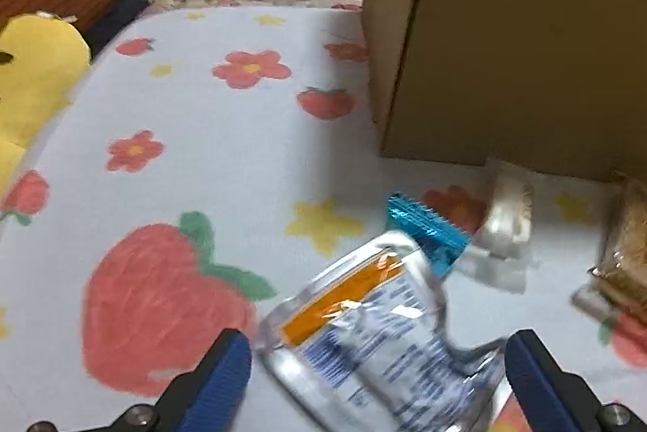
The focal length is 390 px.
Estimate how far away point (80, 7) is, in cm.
59.9
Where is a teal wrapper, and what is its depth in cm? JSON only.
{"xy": [442, 240], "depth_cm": 15.0}
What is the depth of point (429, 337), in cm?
13.2
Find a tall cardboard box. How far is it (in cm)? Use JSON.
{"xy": [512, 45], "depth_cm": 14.9}
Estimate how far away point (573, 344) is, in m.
0.151
